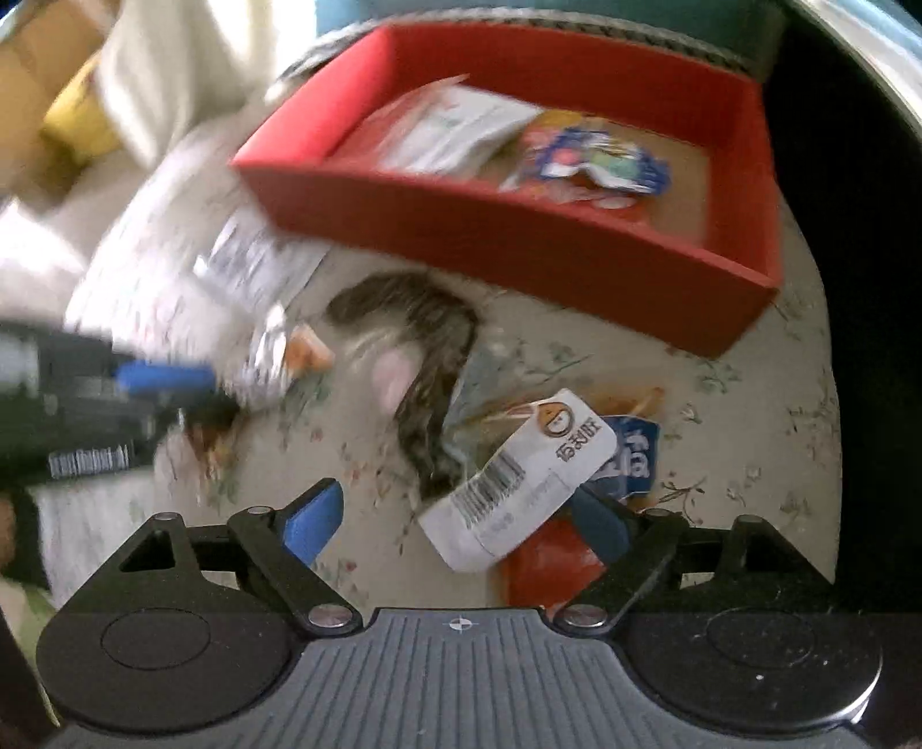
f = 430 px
Operator: A tight bounding box around the floral bedcover located at (738, 415) must grow to also include the white barcoded packet located at (519, 479). Which side edge has to be pushed outward, the left or right one?
Robot: left
Operator: Would a rightward swipe starting at the white barcoded packet located at (519, 479), as seen by the camera, head toward the floral bedcover located at (738, 415)?
Robot: yes
